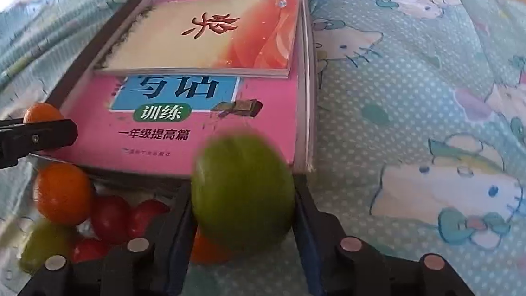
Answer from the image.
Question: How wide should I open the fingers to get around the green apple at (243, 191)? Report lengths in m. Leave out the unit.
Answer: 0.037

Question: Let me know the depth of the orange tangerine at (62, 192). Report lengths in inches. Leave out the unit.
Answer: 5.2

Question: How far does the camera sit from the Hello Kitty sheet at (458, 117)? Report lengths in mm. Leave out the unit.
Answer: 171

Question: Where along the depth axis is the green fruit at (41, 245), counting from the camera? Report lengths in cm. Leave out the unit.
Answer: 12.3

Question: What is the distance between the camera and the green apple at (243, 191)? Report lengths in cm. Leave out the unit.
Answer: 9.2

